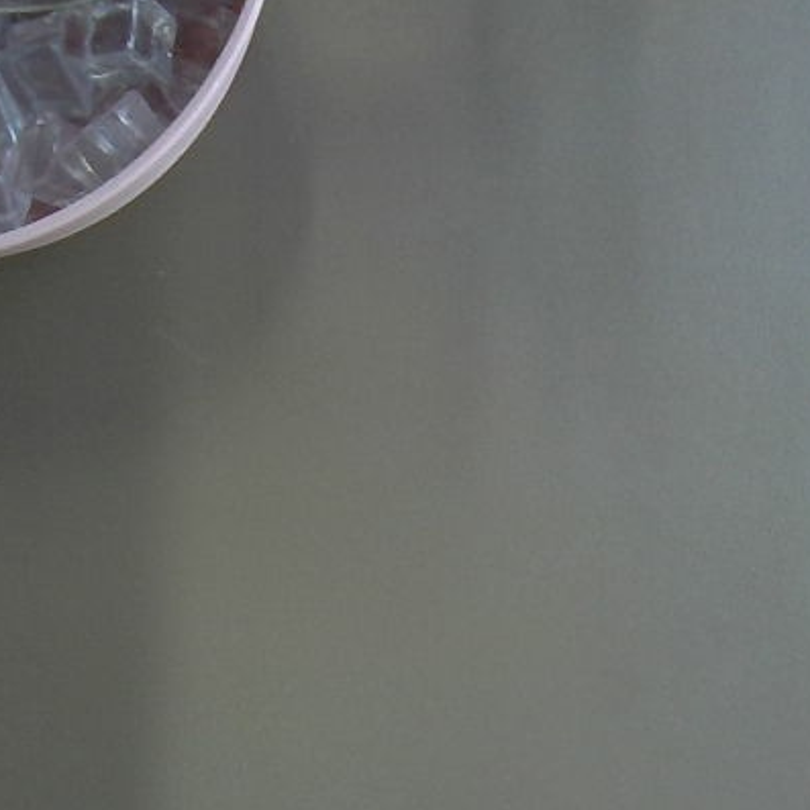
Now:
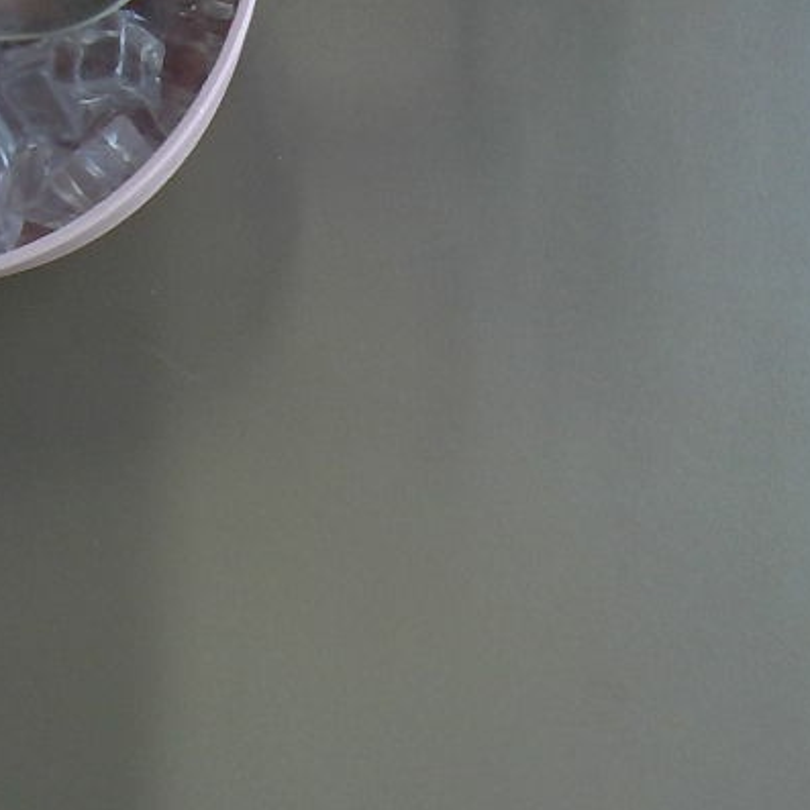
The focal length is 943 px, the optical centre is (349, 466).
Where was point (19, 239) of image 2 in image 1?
[26, 218]
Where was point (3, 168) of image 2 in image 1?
[11, 144]
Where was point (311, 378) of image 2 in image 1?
[321, 362]
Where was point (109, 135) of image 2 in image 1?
[120, 111]
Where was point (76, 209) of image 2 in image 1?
[85, 186]
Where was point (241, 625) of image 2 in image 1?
[250, 611]
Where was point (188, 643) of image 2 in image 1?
[196, 630]
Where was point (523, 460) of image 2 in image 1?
[536, 445]
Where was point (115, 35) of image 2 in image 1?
[126, 8]
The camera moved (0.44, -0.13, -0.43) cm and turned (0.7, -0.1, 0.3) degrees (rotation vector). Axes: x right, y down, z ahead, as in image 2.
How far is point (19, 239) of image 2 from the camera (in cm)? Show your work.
In image 1: (26, 218)
Lens distortion: small
Without the rotation = (26, 218) rotated by (-0.7, 0.1, -0.3) degrees = (28, 232)
Shift in x = 28 − 19 = 9 px, too small to triangulate
Depth ≈ 28.5 cm
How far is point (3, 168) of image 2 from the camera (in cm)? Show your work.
In image 1: (11, 144)
Lens distortion: small
Without the rotation = (11, 144) rotated by (-0.7, 0.1, -0.3) degrees = (13, 159)
Shift in x = 13 − 3 = 10 px
Pixels from centre = 13 − 349 = -336 px
Depth = (focal length × move right − pixels from centre × move ahead) / shift = (943 × 0.44 − (-336) × (-0.43)) / 10 = (414.92 − 144.48) / 10 = 270.44 / 10 = 27.0 cm
